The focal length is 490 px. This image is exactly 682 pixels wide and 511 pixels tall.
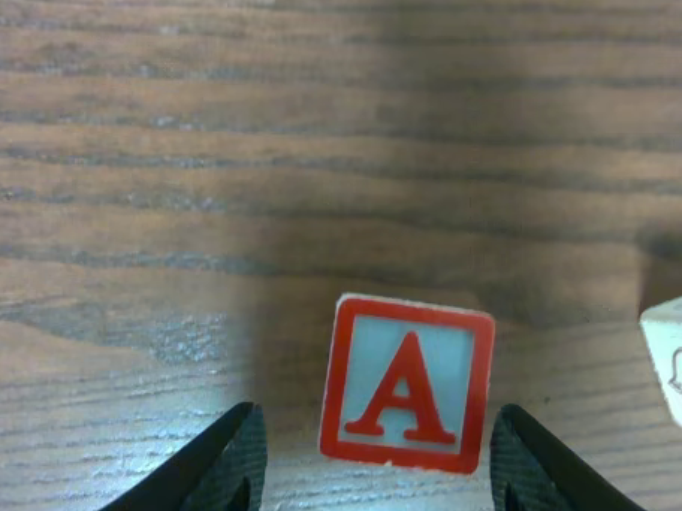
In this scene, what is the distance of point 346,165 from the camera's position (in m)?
0.12

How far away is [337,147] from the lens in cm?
12.1

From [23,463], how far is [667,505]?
0.510 ft

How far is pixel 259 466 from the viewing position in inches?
3.72

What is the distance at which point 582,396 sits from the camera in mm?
116

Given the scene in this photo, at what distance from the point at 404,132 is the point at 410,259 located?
32mm

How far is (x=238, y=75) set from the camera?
12.3 centimetres

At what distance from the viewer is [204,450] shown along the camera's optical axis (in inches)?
2.91

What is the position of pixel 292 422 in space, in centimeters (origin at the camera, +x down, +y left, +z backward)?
(4.0, 1.1, -11.7)

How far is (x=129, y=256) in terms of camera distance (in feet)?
0.39

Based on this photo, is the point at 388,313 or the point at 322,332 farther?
the point at 322,332

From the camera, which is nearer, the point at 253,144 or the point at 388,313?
the point at 388,313

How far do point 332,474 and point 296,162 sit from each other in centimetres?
7.6

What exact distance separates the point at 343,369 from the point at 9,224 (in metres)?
0.09

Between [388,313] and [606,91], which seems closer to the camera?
[388,313]

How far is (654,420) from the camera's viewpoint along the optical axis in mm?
116

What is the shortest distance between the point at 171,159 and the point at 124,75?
0.079 feet

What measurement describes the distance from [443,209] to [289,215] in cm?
3.8

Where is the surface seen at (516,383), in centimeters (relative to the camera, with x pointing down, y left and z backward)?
(3.2, -4.3, -11.7)

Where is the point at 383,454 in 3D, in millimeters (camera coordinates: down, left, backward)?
(34, -7, -83)

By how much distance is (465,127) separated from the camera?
0.398 ft
